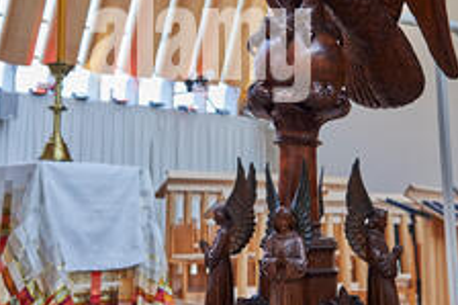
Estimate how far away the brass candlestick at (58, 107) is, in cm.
219.1
